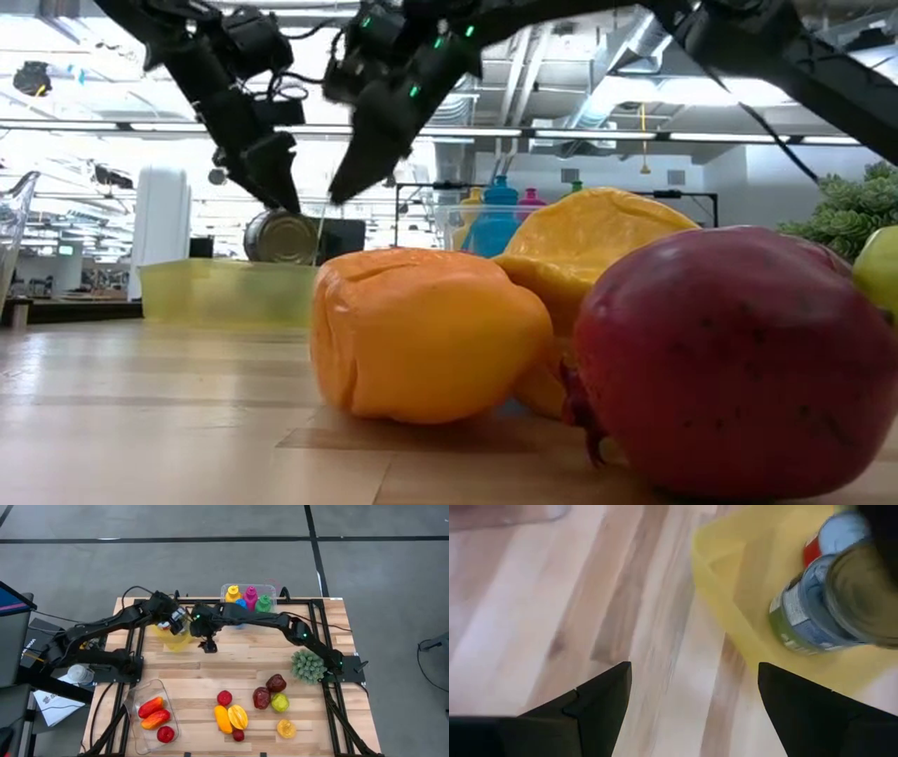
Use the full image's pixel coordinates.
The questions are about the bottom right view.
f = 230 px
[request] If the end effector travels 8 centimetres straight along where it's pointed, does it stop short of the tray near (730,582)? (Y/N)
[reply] Y.
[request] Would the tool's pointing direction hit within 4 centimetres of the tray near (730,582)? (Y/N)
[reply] N.
